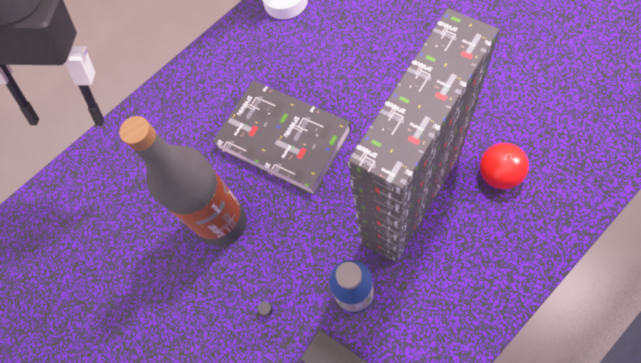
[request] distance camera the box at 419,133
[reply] 48.6 cm
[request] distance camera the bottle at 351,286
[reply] 60.1 cm
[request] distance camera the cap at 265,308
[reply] 71.4 cm
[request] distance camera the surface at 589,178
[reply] 74.9 cm
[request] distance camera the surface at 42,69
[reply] 176.1 cm
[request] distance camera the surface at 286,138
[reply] 79.9 cm
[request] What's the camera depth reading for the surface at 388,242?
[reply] 65.9 cm
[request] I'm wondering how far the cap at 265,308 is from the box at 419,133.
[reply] 35.9 cm
